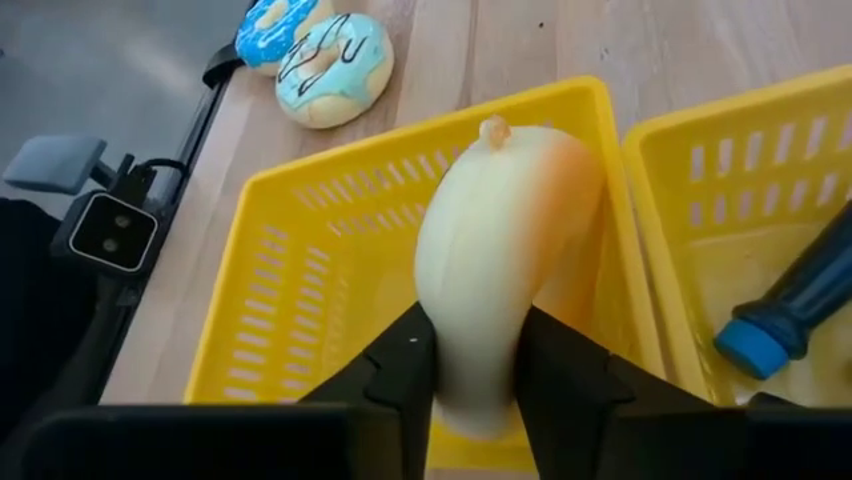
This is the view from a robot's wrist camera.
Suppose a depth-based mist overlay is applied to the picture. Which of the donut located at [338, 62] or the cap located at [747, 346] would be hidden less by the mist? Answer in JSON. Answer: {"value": "the cap"}
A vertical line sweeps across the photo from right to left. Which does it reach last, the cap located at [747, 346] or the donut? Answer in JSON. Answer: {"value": "the donut"}
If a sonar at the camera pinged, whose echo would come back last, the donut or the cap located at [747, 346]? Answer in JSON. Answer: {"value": "the donut"}
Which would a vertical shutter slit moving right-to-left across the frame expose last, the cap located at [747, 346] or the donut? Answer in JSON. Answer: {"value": "the donut"}
